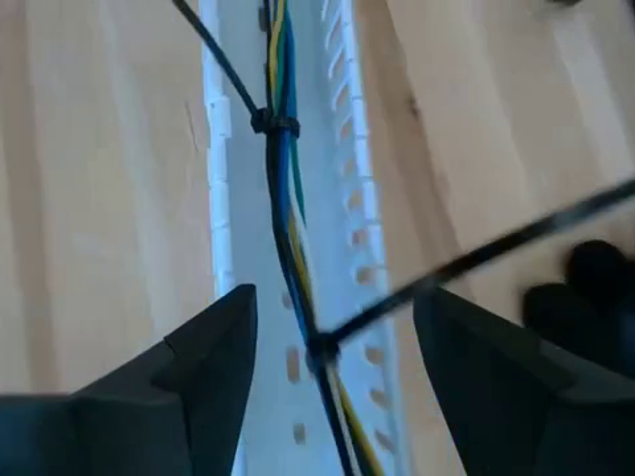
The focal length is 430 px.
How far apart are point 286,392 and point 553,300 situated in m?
0.120

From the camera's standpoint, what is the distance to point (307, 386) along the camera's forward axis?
0.167 meters

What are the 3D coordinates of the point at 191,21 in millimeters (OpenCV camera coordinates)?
(-56, -96, 187)

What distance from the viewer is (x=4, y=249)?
0.506 feet

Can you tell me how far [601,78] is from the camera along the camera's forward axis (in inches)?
9.14

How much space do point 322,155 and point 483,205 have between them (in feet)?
0.257

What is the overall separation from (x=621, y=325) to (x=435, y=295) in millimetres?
120

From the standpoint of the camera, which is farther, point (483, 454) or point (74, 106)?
point (74, 106)

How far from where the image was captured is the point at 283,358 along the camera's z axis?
0.549 feet

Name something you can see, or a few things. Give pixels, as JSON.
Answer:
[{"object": "cables", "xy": [279, 66]}]

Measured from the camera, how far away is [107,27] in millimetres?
179

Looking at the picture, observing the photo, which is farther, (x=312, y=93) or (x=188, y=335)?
(x=312, y=93)

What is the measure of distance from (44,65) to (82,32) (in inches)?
0.84

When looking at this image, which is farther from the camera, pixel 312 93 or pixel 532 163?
pixel 532 163

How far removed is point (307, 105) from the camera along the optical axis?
0.191 meters

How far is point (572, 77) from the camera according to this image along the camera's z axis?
228 millimetres

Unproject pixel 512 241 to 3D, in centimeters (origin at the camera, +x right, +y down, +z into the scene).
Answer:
(8.9, 0.1, 20.1)

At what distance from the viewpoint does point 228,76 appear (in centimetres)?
18.4
